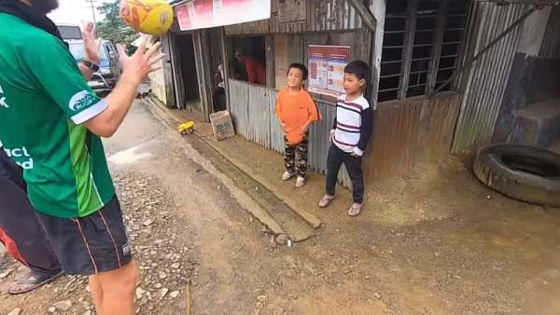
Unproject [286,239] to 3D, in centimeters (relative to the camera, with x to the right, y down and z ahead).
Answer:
(7, 89, 346)

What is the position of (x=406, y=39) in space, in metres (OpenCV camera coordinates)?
(1.52, -1.42, 3.82)

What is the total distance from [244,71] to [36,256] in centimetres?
480

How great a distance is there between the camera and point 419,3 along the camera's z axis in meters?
3.73

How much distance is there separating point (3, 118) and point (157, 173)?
13.1ft

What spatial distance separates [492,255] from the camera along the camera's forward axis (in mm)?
3143

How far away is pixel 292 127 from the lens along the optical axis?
427cm

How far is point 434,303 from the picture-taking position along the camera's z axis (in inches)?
104

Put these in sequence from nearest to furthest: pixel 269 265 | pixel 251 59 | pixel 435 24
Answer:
pixel 269 265 < pixel 435 24 < pixel 251 59

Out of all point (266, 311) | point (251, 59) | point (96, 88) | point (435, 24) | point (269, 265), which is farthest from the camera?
point (96, 88)

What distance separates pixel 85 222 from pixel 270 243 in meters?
2.10

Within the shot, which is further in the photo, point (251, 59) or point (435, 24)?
point (251, 59)

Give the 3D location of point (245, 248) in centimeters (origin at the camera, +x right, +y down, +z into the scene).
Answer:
(-37, 97, 339)

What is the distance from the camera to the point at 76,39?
12641 mm

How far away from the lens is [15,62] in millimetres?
1288

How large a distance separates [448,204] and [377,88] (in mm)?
1746

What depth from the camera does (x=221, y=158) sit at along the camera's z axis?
5809 mm

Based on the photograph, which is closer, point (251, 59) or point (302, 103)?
point (302, 103)

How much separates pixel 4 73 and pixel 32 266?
2.33 m

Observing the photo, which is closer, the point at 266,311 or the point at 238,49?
the point at 266,311

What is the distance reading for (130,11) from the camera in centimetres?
257

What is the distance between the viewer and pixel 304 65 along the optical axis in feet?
14.6

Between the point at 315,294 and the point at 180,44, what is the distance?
9.11 m
